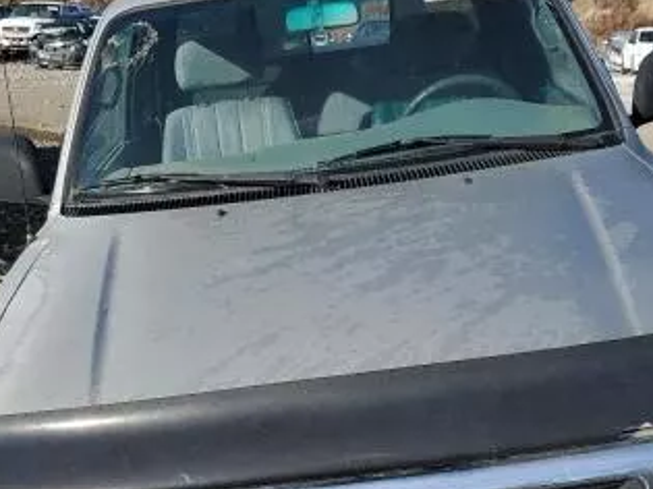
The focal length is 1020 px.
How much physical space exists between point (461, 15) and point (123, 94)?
1.11 m

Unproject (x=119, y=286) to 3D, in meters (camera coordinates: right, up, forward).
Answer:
(-0.47, -0.10, 2.35)

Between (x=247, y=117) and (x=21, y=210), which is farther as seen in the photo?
(x=21, y=210)

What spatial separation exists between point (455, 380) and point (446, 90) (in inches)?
65.1

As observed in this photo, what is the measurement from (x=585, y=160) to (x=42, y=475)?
5.68 feet

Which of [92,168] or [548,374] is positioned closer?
[548,374]

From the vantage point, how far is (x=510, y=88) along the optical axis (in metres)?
3.21

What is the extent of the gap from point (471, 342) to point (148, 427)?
615mm

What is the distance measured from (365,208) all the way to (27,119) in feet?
40.1

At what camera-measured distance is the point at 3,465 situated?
1.75m

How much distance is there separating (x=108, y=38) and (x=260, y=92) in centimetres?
57

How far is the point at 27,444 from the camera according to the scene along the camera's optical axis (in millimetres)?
1769

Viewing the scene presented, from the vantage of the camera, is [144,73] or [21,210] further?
[21,210]

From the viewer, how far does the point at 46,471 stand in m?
1.73

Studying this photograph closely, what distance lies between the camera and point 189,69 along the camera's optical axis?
3370 millimetres

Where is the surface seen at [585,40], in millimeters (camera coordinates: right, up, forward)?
(822, 642, 3310)

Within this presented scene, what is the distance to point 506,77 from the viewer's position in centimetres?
323

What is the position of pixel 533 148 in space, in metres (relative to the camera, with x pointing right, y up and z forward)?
(0.58, 0.27, 2.90)

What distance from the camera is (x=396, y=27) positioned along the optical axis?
3.37 meters

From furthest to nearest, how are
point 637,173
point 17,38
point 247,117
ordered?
point 17,38 → point 247,117 → point 637,173

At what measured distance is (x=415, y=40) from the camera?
334 centimetres

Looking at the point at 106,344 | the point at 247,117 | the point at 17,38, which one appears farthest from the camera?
the point at 17,38

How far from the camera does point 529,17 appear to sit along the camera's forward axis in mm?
3395
